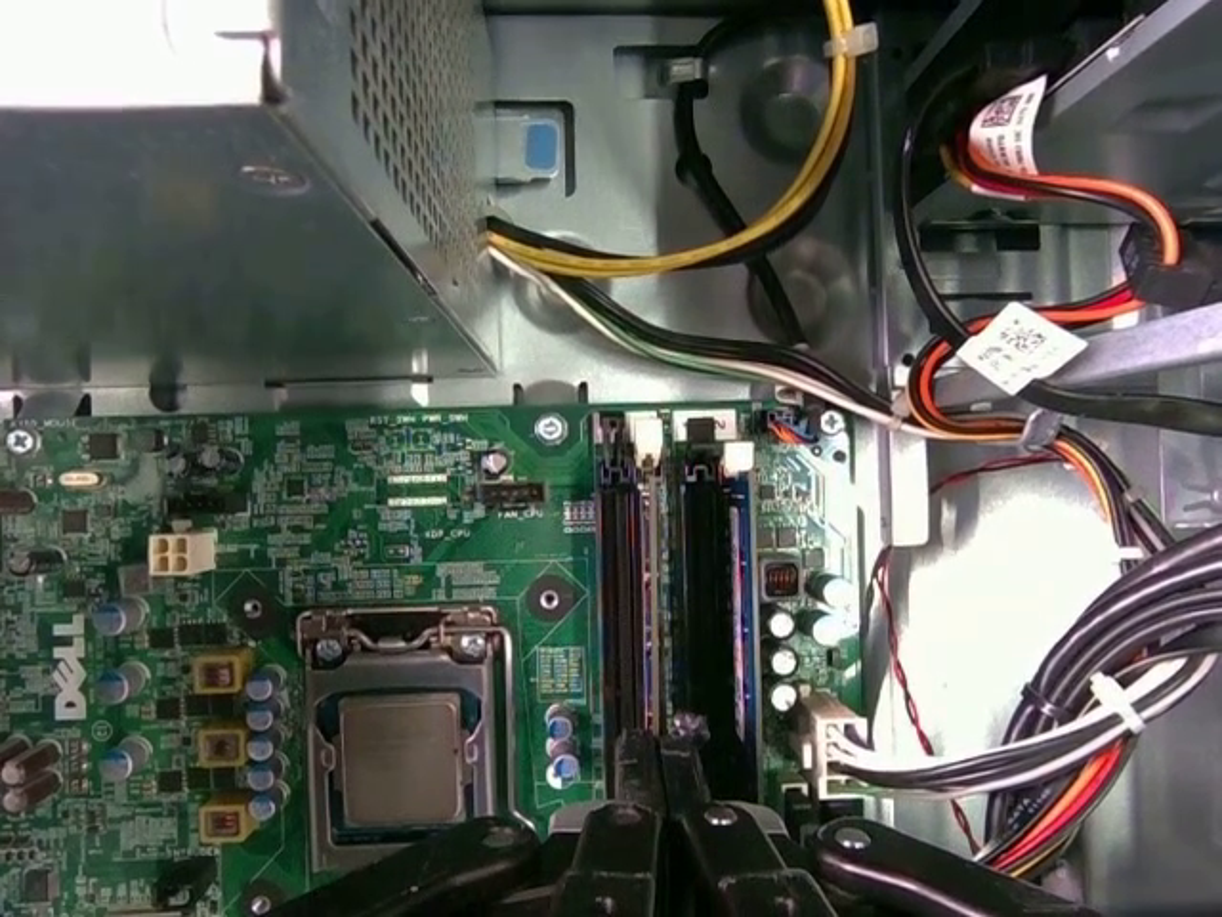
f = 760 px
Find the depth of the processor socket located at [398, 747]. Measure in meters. 0.186 meters
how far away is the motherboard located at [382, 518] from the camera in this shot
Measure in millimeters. 193 millimeters
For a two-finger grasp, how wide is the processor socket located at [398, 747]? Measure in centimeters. 3.1 centimeters
